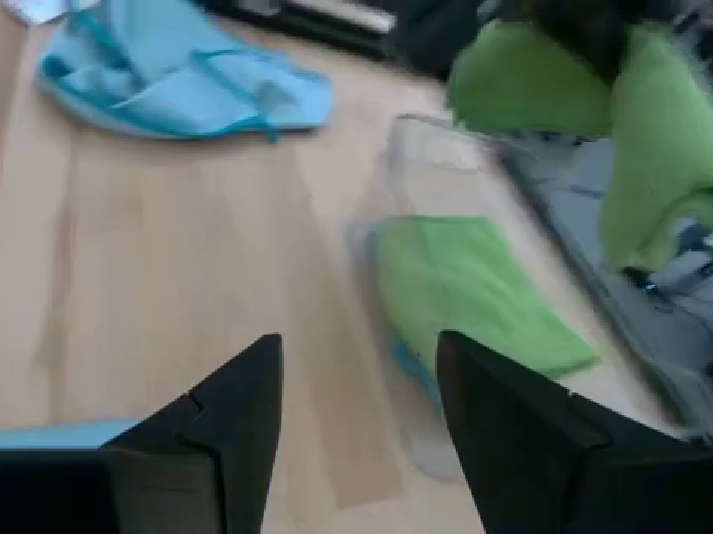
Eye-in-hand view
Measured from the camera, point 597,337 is 49.1 cm away.
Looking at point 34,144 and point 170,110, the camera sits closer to point 34,144.
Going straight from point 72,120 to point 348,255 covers 24.3 cm.
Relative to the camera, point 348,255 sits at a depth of 40.1 cm.
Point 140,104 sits 36.6 cm from the camera.
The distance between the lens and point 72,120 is 35.3 cm.
